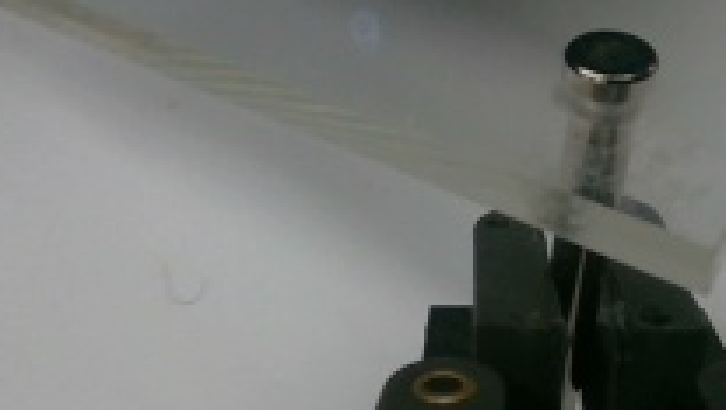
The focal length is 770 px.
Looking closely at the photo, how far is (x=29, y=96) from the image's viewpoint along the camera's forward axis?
0.701ft

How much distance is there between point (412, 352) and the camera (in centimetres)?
14.7

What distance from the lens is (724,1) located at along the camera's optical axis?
157 millimetres

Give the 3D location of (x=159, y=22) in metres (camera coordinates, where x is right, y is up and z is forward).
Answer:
(-0.047, 0.043, 0.192)

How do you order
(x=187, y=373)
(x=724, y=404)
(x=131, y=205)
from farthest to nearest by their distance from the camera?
(x=131, y=205)
(x=187, y=373)
(x=724, y=404)

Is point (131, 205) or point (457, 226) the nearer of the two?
point (457, 226)

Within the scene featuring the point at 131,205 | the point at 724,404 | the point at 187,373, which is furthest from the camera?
the point at 131,205

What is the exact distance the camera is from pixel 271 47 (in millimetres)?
178

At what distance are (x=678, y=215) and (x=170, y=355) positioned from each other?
0.102 meters

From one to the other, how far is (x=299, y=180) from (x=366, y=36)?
3.6cm

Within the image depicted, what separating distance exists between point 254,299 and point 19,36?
11.8cm

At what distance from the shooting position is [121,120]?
0.201 m

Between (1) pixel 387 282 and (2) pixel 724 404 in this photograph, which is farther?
(1) pixel 387 282

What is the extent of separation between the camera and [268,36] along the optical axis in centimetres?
18.0

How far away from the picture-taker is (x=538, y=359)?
0.235 feet

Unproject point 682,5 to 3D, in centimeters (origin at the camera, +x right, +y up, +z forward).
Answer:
(6.9, 4.4, 15.8)

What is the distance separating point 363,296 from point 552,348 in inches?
3.44

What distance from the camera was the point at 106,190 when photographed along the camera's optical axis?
0.189 metres

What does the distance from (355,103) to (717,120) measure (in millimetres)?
72

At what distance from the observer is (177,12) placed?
19.3 centimetres

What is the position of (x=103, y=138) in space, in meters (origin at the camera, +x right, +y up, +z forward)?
(-0.062, 0.016, 0.199)

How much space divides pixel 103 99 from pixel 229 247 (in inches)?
2.45
